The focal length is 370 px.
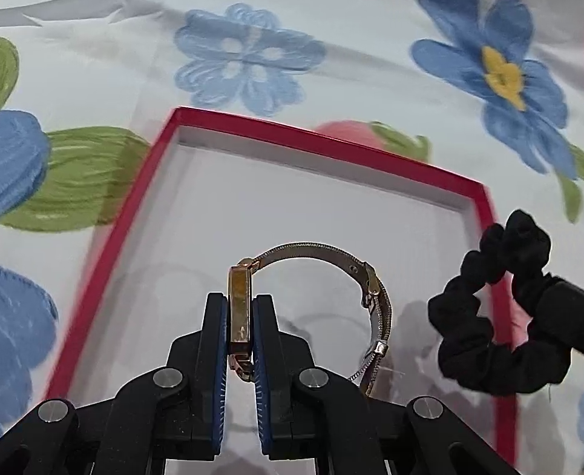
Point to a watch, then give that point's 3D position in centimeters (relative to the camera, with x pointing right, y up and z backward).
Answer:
[240, 297], at (-1.6, -1.9, -11.9)

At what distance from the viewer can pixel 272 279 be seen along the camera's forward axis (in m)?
0.190

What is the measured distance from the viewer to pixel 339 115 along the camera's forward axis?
252mm

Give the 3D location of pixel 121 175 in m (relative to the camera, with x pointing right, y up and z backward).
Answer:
(-0.093, 0.034, -0.187)

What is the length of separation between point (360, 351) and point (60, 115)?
0.217m

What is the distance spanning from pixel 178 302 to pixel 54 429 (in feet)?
0.372

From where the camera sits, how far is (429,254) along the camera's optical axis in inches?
8.80

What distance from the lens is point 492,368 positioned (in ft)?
0.390

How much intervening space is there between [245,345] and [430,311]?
0.235 feet

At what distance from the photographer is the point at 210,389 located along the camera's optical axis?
79 mm

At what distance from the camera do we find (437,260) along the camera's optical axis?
222 millimetres

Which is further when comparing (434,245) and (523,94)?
(523,94)

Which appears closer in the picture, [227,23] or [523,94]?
[227,23]

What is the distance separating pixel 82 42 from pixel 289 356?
0.826 feet

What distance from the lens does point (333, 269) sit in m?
0.201

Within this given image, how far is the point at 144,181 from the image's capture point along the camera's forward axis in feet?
0.590

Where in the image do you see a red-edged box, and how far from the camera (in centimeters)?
(376, 161), 22.8 centimeters

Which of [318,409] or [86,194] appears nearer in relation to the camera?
[318,409]

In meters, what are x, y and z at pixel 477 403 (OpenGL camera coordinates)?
(0.108, -0.094, -0.178)
